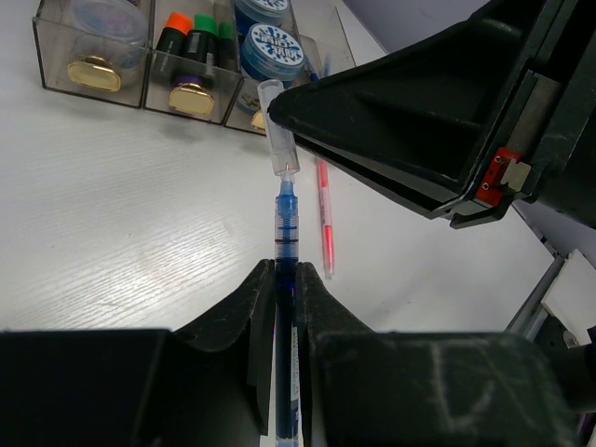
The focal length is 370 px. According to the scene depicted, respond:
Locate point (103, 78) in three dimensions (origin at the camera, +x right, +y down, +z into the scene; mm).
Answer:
(-166, -126, 304)

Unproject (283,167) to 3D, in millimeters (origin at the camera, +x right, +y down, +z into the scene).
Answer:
(-7, -26, 154)

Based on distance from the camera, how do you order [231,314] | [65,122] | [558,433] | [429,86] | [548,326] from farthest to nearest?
[548,326]
[65,122]
[429,86]
[231,314]
[558,433]

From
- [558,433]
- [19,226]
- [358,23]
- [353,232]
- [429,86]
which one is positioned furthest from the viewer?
[358,23]

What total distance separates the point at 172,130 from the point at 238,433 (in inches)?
13.01

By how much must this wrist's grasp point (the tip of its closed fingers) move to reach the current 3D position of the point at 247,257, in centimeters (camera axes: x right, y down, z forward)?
(-4.1, 0.9, 17.0)

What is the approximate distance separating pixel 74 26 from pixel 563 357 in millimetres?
551

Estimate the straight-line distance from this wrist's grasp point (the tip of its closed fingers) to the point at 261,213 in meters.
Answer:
0.205

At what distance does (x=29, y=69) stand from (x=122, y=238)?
0.589ft

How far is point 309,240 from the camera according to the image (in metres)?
0.360

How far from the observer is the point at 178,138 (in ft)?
1.144

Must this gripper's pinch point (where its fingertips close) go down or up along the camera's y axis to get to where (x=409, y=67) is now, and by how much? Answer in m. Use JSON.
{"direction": "up", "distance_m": 0.079}

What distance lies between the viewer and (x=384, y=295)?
369 millimetres

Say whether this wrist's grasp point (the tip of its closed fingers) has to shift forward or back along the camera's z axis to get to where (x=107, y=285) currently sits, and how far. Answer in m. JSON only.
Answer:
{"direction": "forward", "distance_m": 0.107}

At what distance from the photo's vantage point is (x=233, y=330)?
3.09 inches

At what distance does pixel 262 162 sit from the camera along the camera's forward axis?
38.3cm

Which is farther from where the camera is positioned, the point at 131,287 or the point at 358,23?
the point at 358,23

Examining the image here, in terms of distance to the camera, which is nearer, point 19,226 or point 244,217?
point 19,226

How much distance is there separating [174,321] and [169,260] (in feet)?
0.162

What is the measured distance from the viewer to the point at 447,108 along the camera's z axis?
5.29 inches

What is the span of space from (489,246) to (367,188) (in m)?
0.202

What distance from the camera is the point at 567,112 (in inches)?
4.49

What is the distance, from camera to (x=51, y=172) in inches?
10.93

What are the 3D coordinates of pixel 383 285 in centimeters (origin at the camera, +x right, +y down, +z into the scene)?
(8.5, 5.8, 37.5)

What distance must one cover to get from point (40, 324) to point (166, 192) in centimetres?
13.5

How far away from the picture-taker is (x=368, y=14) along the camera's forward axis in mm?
716

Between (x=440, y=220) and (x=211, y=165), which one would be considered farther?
(x=440, y=220)
